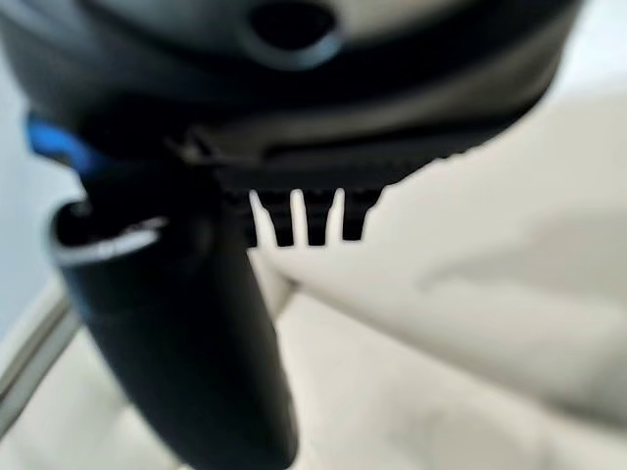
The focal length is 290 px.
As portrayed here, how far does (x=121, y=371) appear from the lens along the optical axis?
0.258ft

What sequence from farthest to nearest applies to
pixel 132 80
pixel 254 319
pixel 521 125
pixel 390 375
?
1. pixel 390 375
2. pixel 521 125
3. pixel 254 319
4. pixel 132 80

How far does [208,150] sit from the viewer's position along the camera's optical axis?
2.55 inches

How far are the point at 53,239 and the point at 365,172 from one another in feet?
0.248

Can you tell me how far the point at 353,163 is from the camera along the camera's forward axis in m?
0.073

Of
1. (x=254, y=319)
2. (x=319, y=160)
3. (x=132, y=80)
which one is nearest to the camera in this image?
(x=132, y=80)

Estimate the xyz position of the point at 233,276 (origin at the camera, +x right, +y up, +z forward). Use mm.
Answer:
(-22, -9, 84)

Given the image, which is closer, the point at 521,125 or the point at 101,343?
the point at 101,343

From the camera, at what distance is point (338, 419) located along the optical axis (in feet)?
1.227

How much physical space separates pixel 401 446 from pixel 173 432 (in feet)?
0.958

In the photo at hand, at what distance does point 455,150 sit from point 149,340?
8.8cm

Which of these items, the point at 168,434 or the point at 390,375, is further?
the point at 390,375

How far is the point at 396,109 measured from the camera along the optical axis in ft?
0.196

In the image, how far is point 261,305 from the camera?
100mm

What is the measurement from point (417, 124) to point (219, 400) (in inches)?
3.66

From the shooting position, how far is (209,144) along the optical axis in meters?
0.063

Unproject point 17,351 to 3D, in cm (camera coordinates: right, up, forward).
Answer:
(-57.4, -20.9, 56.9)

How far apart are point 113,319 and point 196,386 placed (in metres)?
0.030

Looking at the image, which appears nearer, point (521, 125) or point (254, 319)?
point (254, 319)

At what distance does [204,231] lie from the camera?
7.4 centimetres

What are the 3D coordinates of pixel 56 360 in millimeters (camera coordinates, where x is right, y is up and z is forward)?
(-514, -236, 592)

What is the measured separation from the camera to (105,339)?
0.075m

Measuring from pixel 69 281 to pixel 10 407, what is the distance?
31.85 inches
